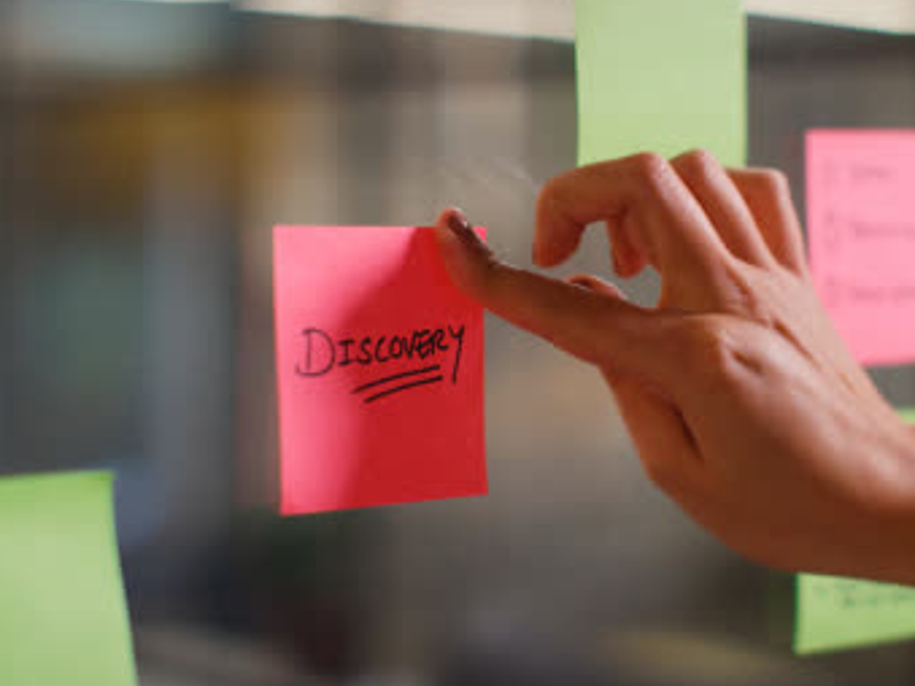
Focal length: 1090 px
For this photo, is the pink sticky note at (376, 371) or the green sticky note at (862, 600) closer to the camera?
the pink sticky note
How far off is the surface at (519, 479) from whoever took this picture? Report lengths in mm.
309 mm
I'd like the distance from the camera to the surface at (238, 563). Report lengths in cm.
27.9 cm
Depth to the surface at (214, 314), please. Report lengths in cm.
27.4 cm
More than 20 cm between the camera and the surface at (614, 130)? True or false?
true
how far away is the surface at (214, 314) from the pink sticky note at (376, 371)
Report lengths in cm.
4.3 cm
